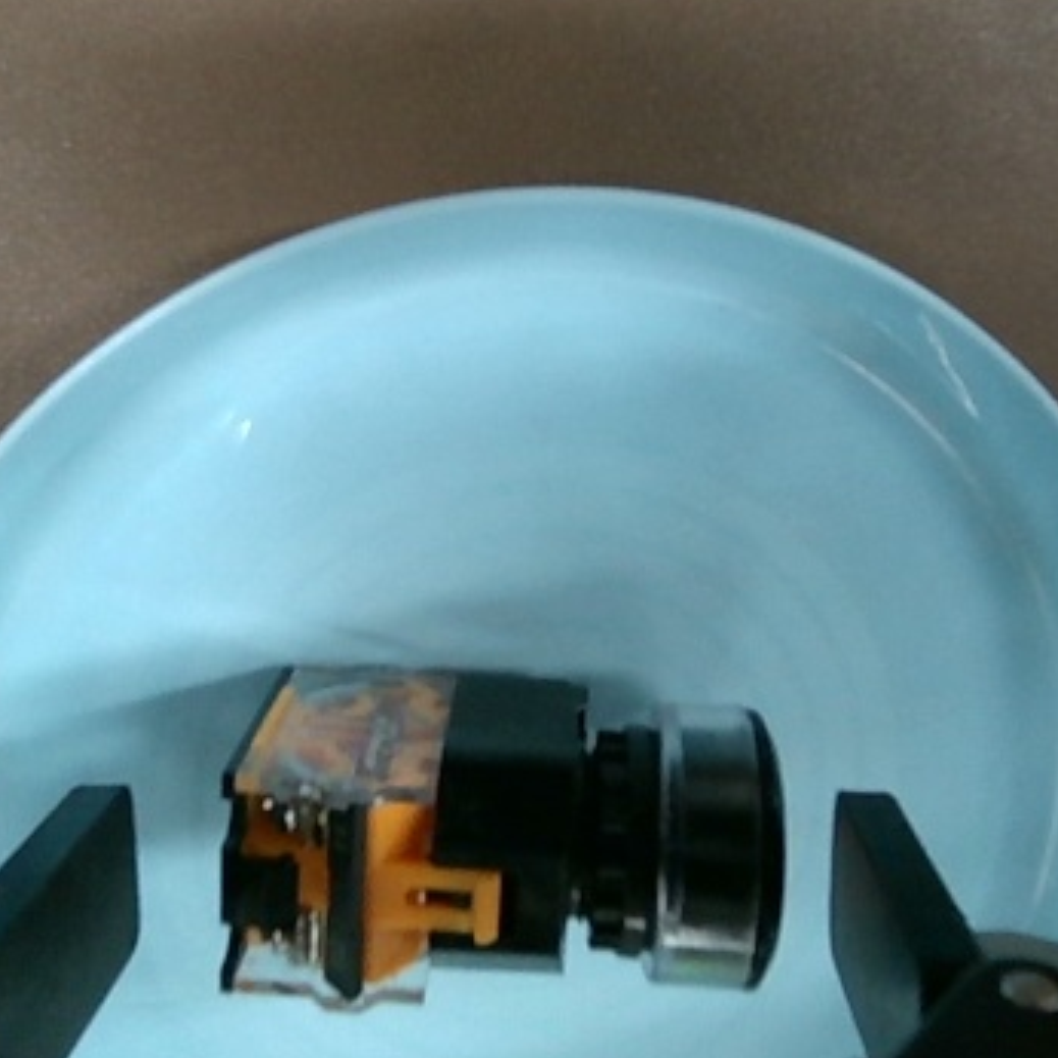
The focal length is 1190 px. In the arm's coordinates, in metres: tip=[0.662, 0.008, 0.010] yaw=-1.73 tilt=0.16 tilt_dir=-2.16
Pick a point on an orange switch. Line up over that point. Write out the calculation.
Orange switch: at (487, 839)
Spot straight below the gripper: (482, 855)
Gap right in the image ≈ -0.001 m
Gap up in the image ≈ 0.016 m
Image right, in the arm's axes = (cos(yaw), sin(yaw)) = (cos(-1.73), sin(-1.73)) = (-0.159, -0.987)
Image up, in the arm's axes = (-sin(yaw), cos(yaw)) = (0.987, -0.159)
Move = gap right * image right + gap up * image up = -0.001 * (-0.159, -0.987) + 0.016 * (0.987, -0.159) = (0.016, -0.002) m
New position = tip + move = (0.662, 0.008) + (0.016, -0.002) = (0.678, 0.006) m
Distance to move = sqrt(0.016^2 + (-0.002)^2) = 0.016 m
Lined up before moving (within 0.02 m)? 0.016 < 0.02, so yes
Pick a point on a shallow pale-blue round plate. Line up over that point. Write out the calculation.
Shallow pale-blue round plate: at (487, 365)
Spot straight below the gripper: (482, 855)
Gap right in the image ≈ 0.003 m
Gap up in the image ≈ 0.068 m
Image right, in the arm's axes = (cos(yaw), sin(yaw)) = (cos(-1.73), sin(-1.73)) = (-0.159, -0.987)
Image up, in the arm's axes = (-sin(yaw), cos(yaw)) = (0.987, -0.159)
Move = gap right * image right + gap up * image up = 0.003 * (-0.159, -0.987) + 0.068 * (0.987, -0.159) = (0.067, -0.014) m
New position = tip + move = (0.662, 0.008) + (0.067, -0.014) = (0.729, -0.006) m
Distance to move = sqrt(0.067^2 + (-0.014)^2) = 0.068 m
Lined up before moving (within 0.02 m)? 0.068 >= 0.02, so no
